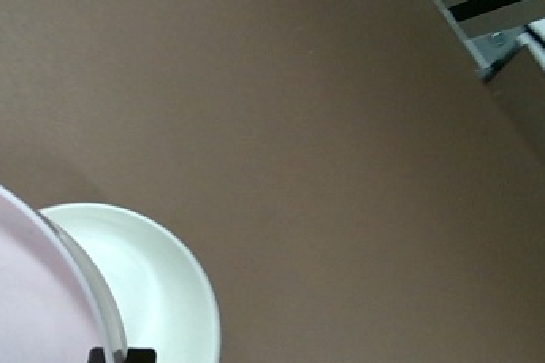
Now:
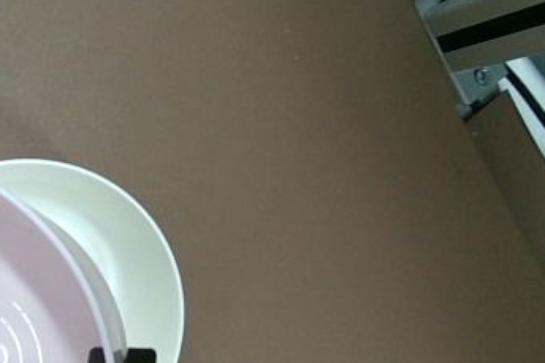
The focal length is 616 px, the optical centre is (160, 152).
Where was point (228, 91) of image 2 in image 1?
[250, 96]
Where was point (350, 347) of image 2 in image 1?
[394, 314]
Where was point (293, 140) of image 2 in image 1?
[317, 131]
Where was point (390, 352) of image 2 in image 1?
[433, 313]
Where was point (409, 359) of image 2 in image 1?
[453, 316]
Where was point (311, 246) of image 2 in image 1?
[346, 227]
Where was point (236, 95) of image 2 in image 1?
[258, 99]
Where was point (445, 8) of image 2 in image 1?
out of view
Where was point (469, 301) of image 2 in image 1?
[507, 256]
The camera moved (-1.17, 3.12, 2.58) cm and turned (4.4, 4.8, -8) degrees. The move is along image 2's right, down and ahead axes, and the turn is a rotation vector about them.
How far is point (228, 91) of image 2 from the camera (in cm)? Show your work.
Same point in image 1: (250, 96)
Lens distortion: small
Without the rotation = (250, 96) rotated by (-4.4, -4.8, 8) degrees = (201, 153)
Parallax in y = 153 - 91 = 62 px
Pixels from centre = 153 - 152 = 1 px
Depth = (focal length * move down - pixels from centre * move ahead) / parallax = (616 * 3.12 - 1 * 2.58) / 62 = (1921.92 - 2.58) / 62 = 1919.34 / 62 = 31.0 cm
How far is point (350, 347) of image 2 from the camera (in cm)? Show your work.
Same point in image 1: (394, 314)
Lens distortion: small
Without the rotation = (394, 314) rotated by (-4.4, -4.8, 8) degrees = (314, 388)
Parallax in y = 388 - 347 = 41 px
Pixels from centre = 388 - 152 = 236 px
Depth = (focal length * move down - pixels from centre * move ahead) / parallax = (616 * 3.12 - 236 * 2.58) / 41 = (1921.92 - 608.88) / 41 = 1313.04 / 41 = 32.0 cm
